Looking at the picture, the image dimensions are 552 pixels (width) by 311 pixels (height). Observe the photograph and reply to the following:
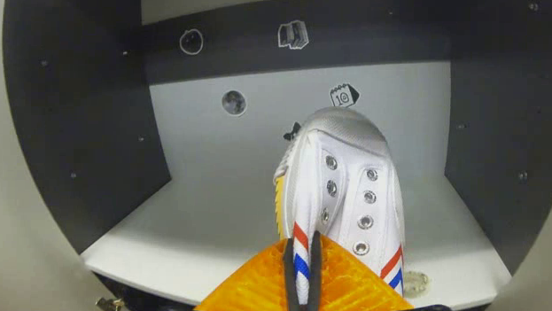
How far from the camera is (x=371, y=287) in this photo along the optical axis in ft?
0.317

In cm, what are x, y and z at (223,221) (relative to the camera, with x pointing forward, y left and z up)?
(37.9, 7.3, -10.4)

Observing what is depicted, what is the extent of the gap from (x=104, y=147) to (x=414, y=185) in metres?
0.463

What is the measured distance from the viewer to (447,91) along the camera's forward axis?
1.156ft

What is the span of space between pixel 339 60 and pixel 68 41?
380 millimetres

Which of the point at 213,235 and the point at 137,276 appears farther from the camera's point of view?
the point at 213,235

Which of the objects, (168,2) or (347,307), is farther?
(168,2)

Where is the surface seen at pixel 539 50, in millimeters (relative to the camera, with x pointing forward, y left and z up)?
(130, -200, 82)

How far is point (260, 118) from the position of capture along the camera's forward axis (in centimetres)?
43.5

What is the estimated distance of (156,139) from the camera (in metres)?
0.484

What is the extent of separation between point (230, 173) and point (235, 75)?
19.0cm

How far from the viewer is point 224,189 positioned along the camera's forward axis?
475 mm

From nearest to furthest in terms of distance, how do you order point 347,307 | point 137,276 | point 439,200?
1. point 347,307
2. point 137,276
3. point 439,200

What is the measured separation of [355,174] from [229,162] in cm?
34.0

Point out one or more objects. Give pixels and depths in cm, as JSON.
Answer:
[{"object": "shoe cabinet", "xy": [229, 229], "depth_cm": 35.9}]

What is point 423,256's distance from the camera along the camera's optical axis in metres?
0.250

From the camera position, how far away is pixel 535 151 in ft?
0.517

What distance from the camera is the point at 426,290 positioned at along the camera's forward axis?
205mm
